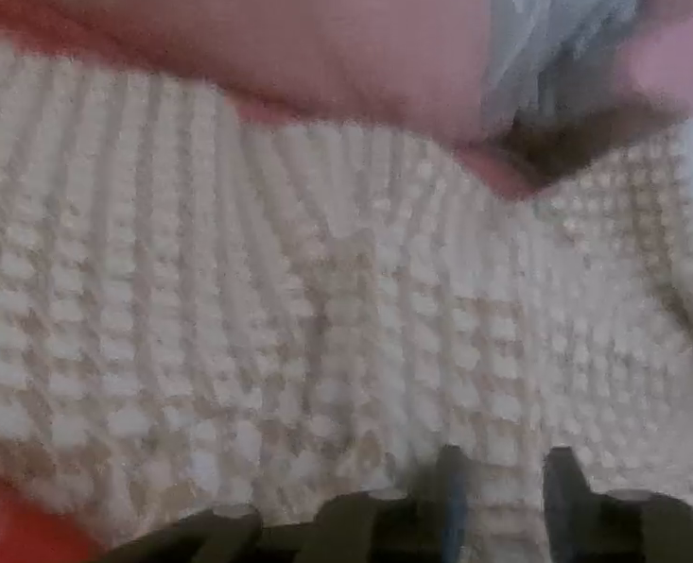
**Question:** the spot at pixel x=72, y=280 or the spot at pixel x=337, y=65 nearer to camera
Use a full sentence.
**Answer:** The nearer to the camera, of the spot at pixel x=72, y=280 and the spot at pixel x=337, y=65, is the spot at pixel x=72, y=280.

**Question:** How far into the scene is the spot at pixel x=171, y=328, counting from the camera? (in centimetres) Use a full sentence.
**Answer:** The image puts the spot at pixel x=171, y=328 at a depth of 16.8 cm.

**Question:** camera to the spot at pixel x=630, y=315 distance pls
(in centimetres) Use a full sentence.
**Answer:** Judging by eye, the spot at pixel x=630, y=315 is 31.0 cm from the camera.

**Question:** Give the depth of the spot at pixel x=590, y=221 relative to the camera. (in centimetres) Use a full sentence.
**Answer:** The image puts the spot at pixel x=590, y=221 at a depth of 34.8 cm.

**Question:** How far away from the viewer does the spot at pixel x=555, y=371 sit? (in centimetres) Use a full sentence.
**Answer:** The range from the camera to the spot at pixel x=555, y=371 is 23.6 cm.

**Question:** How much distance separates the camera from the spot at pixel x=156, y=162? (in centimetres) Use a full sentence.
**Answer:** The image puts the spot at pixel x=156, y=162 at a depth of 21.9 cm.

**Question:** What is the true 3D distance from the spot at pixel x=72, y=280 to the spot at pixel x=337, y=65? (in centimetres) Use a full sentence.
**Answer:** The vector from the spot at pixel x=72, y=280 to the spot at pixel x=337, y=65 has a length of 17.8 cm.

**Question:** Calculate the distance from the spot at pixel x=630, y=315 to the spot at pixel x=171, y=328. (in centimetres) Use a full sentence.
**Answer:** The real-world distance between the spot at pixel x=630, y=315 and the spot at pixel x=171, y=328 is approximately 22.4 cm.

